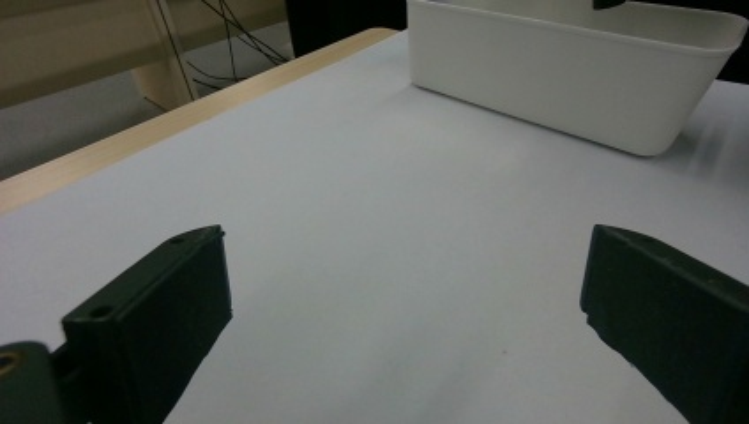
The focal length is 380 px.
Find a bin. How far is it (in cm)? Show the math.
Location: (566, 71)
Opposite edges: (410, 55), (709, 86)
Apparent span = sqrt((709 - 410)^2 + (86 - 55)^2) = 301 px
Physical span: about 25.6 cm
Distance = focal length * physical span / apparent span = 380 * 25.6 / 301 = 32.3 cm
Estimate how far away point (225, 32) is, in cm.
154.2
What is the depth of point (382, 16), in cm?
124.5
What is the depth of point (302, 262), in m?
0.25
